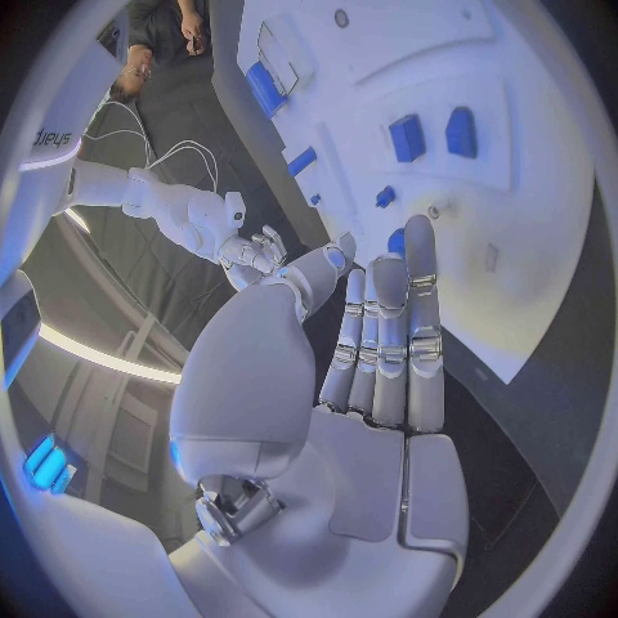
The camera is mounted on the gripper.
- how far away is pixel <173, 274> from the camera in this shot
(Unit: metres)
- 0.94 m
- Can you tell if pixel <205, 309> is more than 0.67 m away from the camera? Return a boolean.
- True
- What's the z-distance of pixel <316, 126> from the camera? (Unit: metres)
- 0.16 m
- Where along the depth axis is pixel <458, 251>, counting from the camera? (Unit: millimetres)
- 112 mm
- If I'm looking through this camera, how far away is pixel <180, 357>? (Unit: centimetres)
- 200 cm
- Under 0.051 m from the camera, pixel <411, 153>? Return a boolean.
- False
